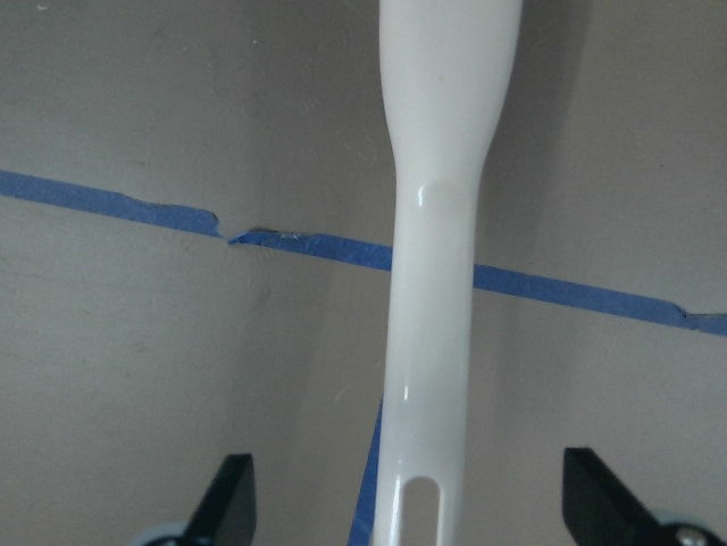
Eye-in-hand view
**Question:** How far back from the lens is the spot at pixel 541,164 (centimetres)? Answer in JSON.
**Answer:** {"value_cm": 19.8}

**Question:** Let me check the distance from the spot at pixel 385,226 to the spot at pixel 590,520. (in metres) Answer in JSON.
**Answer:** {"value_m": 0.120}

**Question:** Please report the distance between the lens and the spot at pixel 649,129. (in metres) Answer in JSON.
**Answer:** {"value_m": 0.194}

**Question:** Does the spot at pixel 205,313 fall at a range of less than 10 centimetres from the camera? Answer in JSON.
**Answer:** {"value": false}

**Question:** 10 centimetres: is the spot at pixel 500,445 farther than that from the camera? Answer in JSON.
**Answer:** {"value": true}

